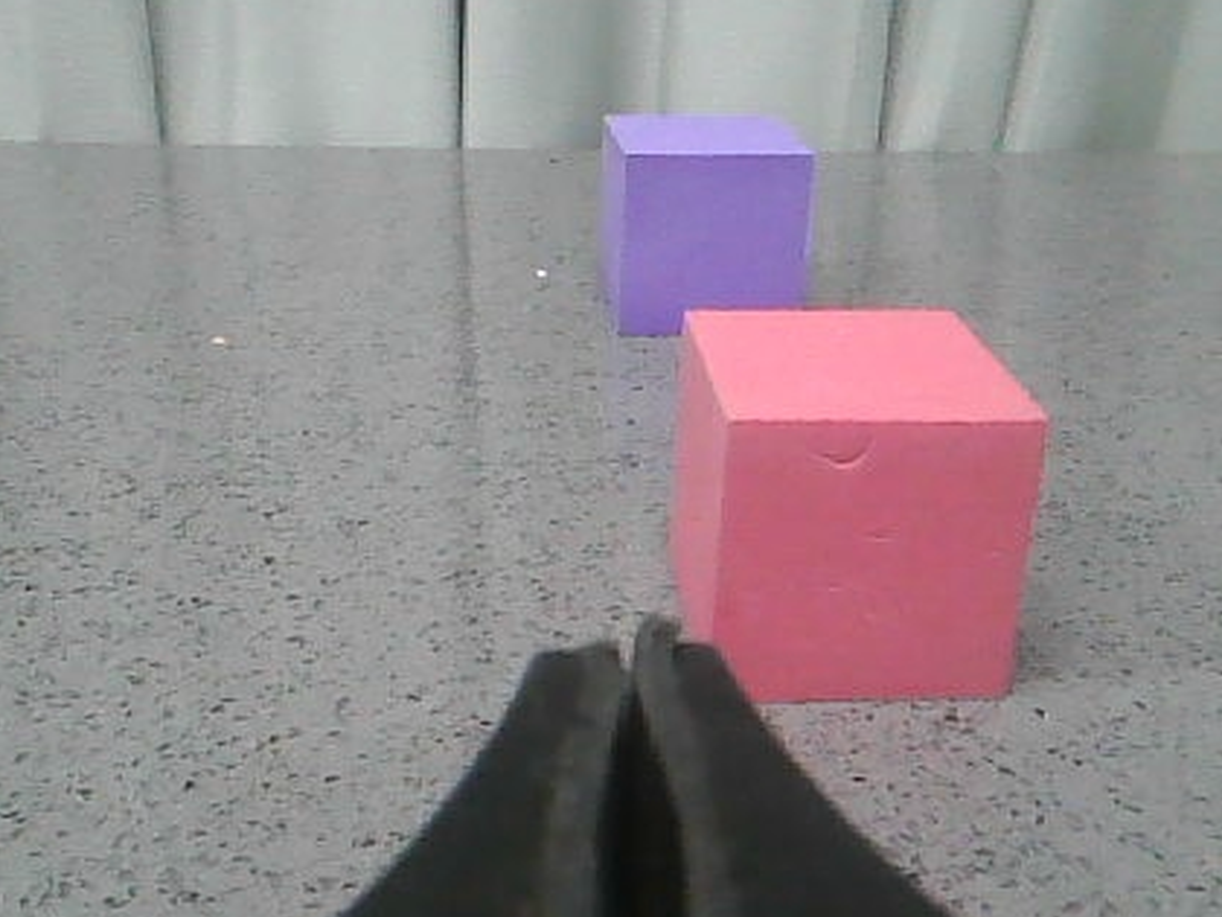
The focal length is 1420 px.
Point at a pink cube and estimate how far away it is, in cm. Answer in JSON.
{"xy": [862, 452], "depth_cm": 25.4}
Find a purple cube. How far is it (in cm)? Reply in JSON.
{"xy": [708, 199], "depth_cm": 44.6}
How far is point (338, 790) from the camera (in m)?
0.249
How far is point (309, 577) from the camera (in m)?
0.315
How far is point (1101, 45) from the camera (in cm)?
72.5
